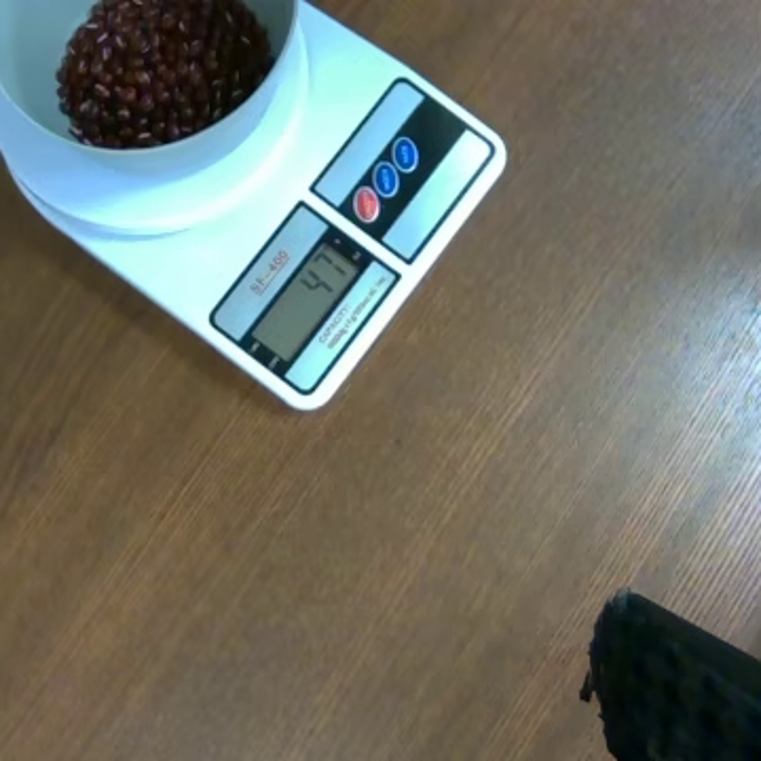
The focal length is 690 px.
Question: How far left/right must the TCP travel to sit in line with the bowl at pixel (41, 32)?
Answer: left: 4.0 inches

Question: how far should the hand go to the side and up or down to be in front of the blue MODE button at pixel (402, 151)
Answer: right: 2.1 inches; up: 1.2 inches

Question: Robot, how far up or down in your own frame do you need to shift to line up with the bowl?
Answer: up: 3.1 inches

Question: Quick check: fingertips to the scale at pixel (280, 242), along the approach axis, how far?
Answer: approximately 8.9 inches

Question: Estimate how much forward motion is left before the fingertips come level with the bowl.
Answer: approximately 9.7 inches

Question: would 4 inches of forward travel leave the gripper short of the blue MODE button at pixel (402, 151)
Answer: yes

